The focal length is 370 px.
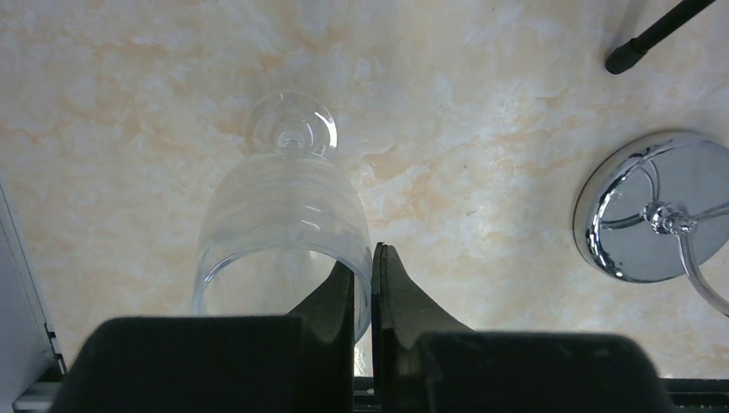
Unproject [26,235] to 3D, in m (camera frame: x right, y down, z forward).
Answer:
(-0.310, 0.026, 0.330)

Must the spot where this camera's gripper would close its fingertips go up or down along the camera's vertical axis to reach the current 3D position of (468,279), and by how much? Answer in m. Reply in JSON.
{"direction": "down", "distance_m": 0.052}

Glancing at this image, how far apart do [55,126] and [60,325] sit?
0.20 metres

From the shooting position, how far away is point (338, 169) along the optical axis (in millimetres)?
317

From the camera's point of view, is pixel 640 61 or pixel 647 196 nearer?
pixel 640 61

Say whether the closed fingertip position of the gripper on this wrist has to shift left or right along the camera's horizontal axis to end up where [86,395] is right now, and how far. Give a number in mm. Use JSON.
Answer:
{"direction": "left", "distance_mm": 23}

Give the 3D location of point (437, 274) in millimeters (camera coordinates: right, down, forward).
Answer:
(65, 66, 363)

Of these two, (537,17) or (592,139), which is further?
(592,139)

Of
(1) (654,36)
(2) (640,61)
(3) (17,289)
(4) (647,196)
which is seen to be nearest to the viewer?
(1) (654,36)

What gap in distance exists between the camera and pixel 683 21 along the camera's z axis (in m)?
0.24

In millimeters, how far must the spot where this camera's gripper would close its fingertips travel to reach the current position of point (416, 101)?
188

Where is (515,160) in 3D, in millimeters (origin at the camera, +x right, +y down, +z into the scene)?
(126, -40, 323)

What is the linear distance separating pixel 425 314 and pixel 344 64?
24.8 centimetres

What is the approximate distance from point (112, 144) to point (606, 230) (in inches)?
17.07

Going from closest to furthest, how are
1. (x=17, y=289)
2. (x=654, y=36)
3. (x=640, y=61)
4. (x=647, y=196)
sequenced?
1. (x=654, y=36)
2. (x=640, y=61)
3. (x=647, y=196)
4. (x=17, y=289)

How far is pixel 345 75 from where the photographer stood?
0.956 feet

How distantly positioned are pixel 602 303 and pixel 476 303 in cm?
13.4

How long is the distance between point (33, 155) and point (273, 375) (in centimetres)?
38.9

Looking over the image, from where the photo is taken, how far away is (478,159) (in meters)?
0.32

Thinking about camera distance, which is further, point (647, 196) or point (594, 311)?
point (594, 311)

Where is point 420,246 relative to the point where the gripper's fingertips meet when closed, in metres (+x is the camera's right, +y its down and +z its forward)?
(0.047, 0.018, 0.202)

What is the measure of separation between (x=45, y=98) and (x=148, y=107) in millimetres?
79

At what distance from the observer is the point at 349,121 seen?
30.5 cm

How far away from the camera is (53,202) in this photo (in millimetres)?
320

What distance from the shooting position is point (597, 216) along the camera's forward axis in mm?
329

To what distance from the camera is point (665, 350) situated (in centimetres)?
41.4

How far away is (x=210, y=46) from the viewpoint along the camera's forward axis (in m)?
0.28
